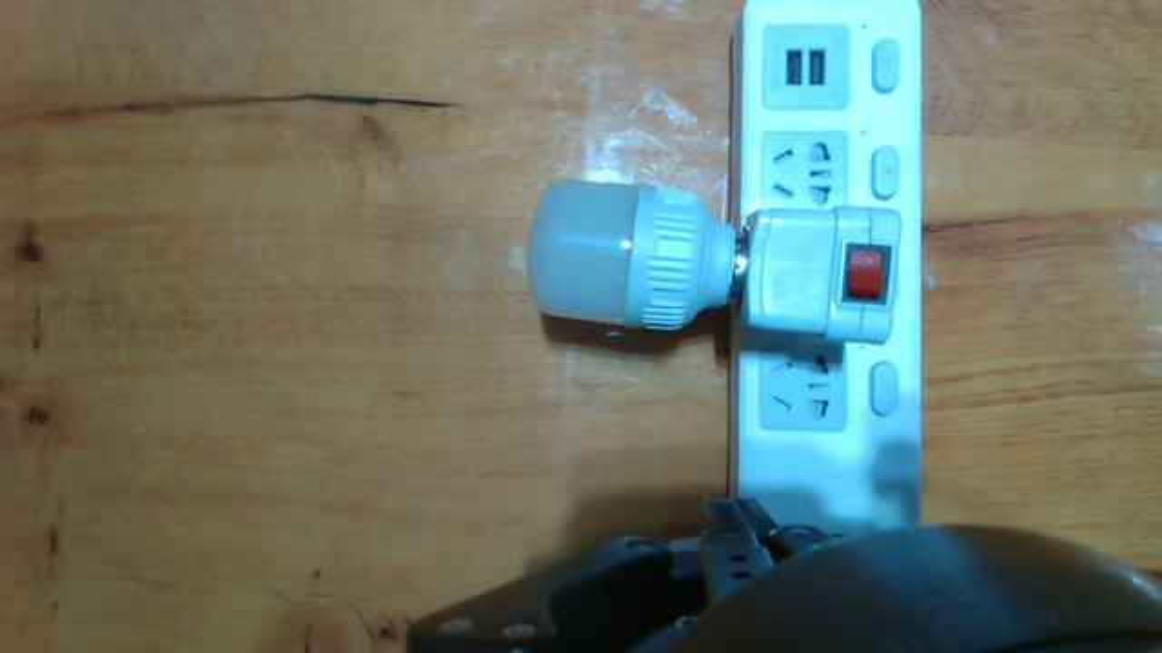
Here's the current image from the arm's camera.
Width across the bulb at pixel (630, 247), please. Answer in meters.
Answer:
About 0.046 m
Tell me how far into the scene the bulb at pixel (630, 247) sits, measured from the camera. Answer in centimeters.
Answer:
About 26.4 cm
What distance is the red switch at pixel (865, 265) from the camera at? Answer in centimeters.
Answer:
About 25.5 cm
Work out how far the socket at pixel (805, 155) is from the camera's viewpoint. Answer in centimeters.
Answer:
About 32.2 cm
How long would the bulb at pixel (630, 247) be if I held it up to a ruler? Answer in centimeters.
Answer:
About 6.9 cm
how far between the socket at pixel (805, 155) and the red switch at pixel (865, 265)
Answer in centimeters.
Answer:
About 8.3 cm
